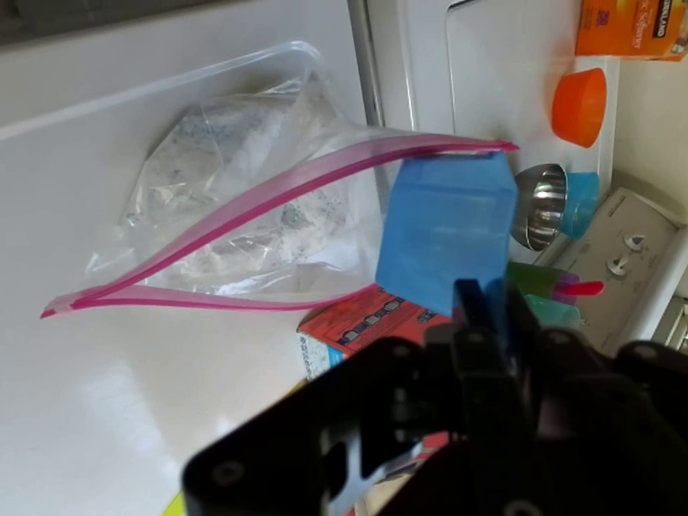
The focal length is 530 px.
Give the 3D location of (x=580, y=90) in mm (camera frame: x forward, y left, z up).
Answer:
(747, -348, 246)

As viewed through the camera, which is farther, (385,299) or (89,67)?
(385,299)

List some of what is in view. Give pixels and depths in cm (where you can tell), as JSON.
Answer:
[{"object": "blue scoop", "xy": [446, 226], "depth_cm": 18.0}, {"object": "clear bag", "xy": [232, 144]}]

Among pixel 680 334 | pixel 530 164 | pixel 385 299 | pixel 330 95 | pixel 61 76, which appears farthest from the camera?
pixel 680 334

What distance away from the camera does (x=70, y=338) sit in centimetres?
34.4

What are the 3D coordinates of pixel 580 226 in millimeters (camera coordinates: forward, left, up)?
(864, -401, 54)

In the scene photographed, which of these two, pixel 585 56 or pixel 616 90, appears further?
pixel 616 90

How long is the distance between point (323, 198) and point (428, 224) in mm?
277

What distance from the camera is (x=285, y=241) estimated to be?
42.5 cm

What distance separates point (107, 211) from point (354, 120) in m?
0.23

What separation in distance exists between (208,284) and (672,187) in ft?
3.46

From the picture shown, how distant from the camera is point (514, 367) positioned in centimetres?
13.4

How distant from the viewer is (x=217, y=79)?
0.37 meters

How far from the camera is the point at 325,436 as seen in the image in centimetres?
9.4

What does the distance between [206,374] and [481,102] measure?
448mm

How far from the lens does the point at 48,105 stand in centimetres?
30.3

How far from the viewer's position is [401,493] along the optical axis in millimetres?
83

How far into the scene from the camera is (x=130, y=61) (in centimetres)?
32.8
